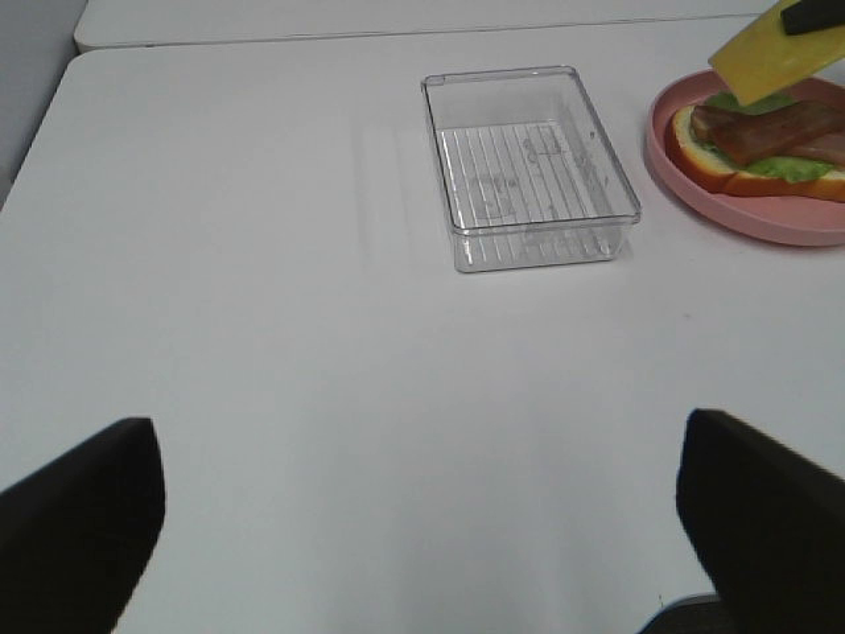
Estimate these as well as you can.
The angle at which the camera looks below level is 52°.
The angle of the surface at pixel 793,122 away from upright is 89°.
